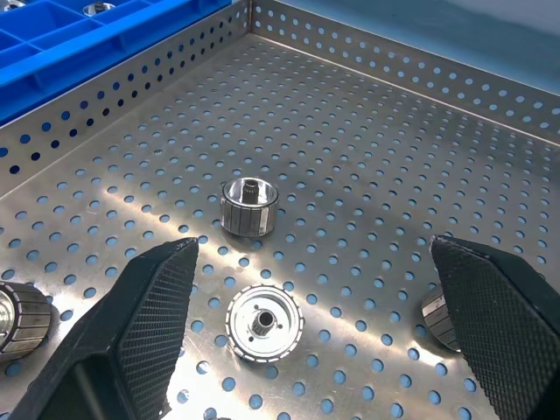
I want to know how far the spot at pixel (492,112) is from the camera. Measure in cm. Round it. roughly 38 cm
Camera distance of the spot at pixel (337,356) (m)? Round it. roughly 0.20 m
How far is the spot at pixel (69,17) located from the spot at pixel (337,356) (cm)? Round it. roughly 38 cm
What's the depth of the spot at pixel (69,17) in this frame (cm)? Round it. roughly 33 cm
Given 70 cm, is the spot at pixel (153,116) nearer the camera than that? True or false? true
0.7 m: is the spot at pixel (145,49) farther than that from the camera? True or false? false
